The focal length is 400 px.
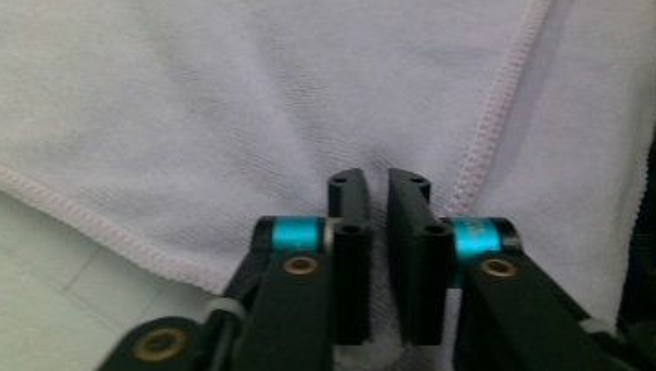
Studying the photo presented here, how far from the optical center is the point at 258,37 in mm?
153

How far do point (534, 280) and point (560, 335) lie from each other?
13 mm

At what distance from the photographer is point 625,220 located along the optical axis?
0.371ft

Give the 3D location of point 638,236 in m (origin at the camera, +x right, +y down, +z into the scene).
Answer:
(0.177, 0.029, 0.220)

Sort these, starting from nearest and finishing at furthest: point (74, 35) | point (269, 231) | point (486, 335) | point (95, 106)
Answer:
point (486, 335) → point (269, 231) → point (95, 106) → point (74, 35)

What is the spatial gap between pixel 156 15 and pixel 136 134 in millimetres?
65

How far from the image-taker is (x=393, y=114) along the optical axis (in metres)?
0.131

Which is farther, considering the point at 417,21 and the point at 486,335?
the point at 417,21

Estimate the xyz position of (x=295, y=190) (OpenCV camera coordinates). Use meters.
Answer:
(-0.009, 0.001, 0.110)

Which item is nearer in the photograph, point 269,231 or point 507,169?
point 269,231

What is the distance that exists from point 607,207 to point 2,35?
21.9 cm

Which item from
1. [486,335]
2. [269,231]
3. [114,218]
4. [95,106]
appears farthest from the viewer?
[95,106]

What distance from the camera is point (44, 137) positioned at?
0.121 metres

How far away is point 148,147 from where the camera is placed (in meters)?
0.121

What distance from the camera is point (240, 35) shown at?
15.3 cm

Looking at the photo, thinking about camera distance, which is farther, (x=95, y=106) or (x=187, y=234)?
(x=95, y=106)

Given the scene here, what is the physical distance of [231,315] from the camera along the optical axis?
0.062 meters

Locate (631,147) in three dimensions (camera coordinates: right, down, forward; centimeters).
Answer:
(9.5, -1.2, 12.1)

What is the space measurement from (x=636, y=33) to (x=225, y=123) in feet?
0.540

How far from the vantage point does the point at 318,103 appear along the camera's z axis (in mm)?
133

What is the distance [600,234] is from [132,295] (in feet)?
0.417

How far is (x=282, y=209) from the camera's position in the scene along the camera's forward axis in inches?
4.17

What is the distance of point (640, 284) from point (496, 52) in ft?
0.526
